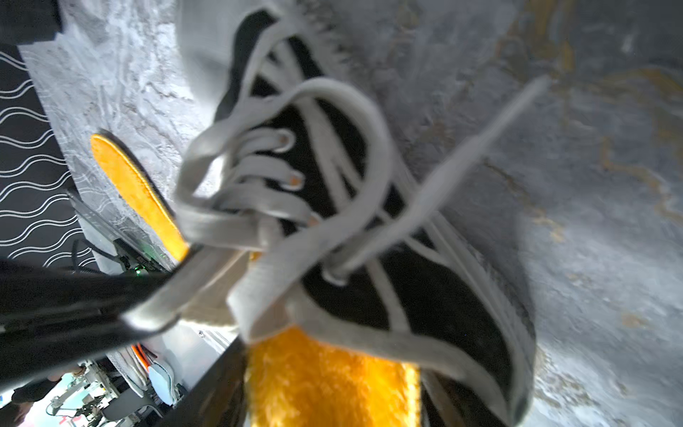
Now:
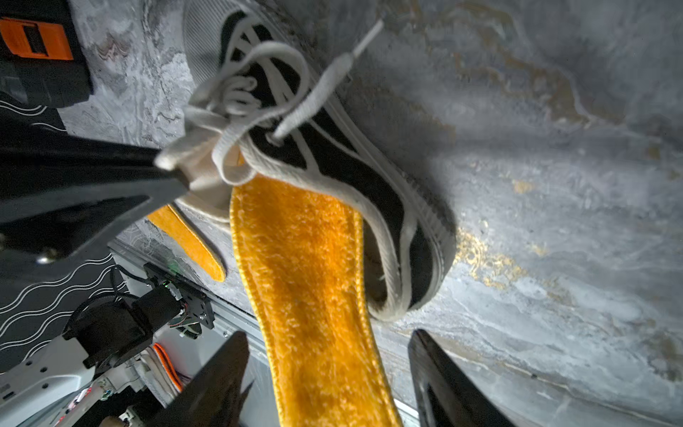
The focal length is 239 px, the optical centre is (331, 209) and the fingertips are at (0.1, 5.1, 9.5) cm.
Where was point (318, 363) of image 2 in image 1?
out of view
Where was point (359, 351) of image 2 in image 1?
out of view
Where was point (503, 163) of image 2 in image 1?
[617, 288]
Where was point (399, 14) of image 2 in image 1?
[536, 57]
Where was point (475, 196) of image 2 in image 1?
[560, 310]
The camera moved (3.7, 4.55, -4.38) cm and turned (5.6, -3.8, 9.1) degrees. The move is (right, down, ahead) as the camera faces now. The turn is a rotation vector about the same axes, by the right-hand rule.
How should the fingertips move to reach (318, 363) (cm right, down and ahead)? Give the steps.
Same point in image 1: out of view, so can't triangulate
Estimated depth ≈ 12.1 cm
Right of the camera ≈ -0.6 cm
Down from the camera ≈ 7.3 cm
From the fingertips = (right, down, depth) − fingertips = (-0.6, 7.3, 12.1) − (0.1, 5.1, 9.5) = (-0.7, 2.2, 2.6) cm
Between the fingers? no
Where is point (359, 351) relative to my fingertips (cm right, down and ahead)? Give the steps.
Same point in image 1: out of view, so can't triangulate
Estimated depth ≈ 11.5 cm
Right of the camera ≈ 1.4 cm
Down from the camera ≈ 6.4 cm
From the fingertips = (right, down, depth) − fingertips = (1.4, 6.4, 11.5) − (0.1, 5.1, 9.5) = (1.3, 1.3, 2.0) cm
Between the fingers? no
